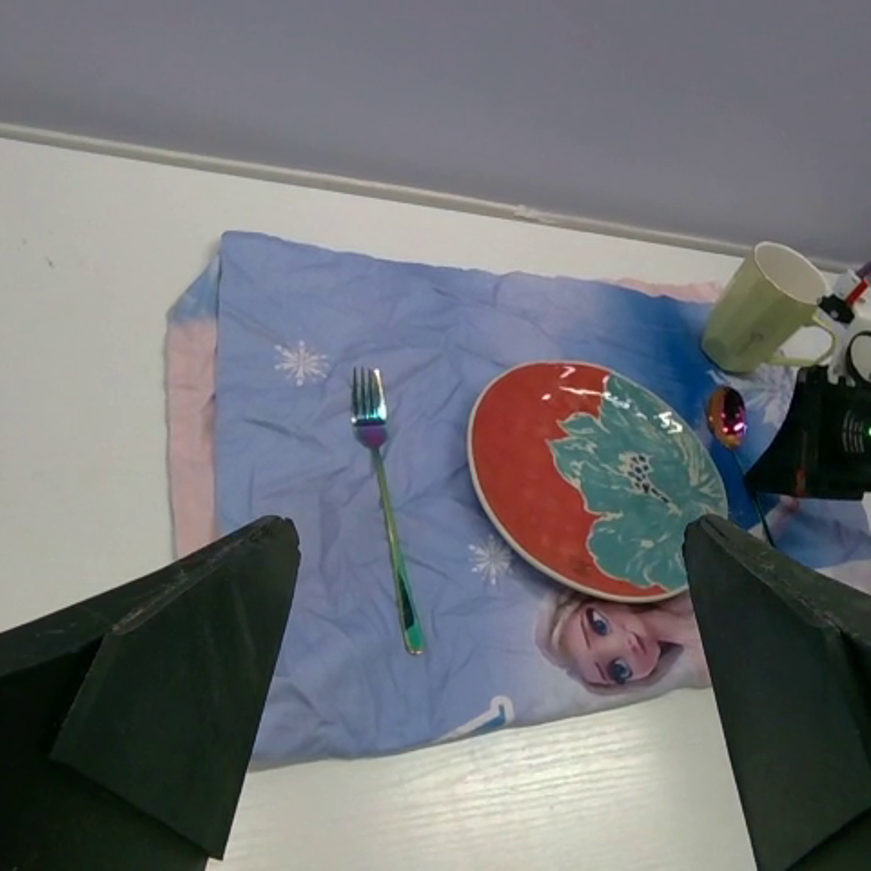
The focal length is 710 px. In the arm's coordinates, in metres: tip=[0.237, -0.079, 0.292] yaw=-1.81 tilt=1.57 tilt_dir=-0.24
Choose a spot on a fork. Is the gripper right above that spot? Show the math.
Fork: at (371, 412)
Where the gripper would land: (319, 811)
Offset right in the picture ≈ -0.007 m (measured parallel to the ground, though from here the point appears right of the landing spot)
Offset up in the picture ≈ 0.259 m
Picture right, in the arm's axes = (cos(yaw), sin(yaw)) = (cos(-1.81), sin(-1.81)) = (-0.237, -0.972)
Picture up, in the arm's axes = (-sin(yaw), cos(yaw)) = (0.972, -0.237)
Move = offset right · picture right + offset up · picture up = -0.007 · (-0.237, -0.972) + 0.259 · (0.972, -0.237) = (0.253, -0.055) m
Target = tip + move = (0.237, -0.079) + (0.253, -0.055) = (0.490, -0.134) m
Length of the move = √(0.253² + (-0.055)²) = 0.259 m
Lined up (within 0.02 m)? 0.259 ≥ 0.02, so no
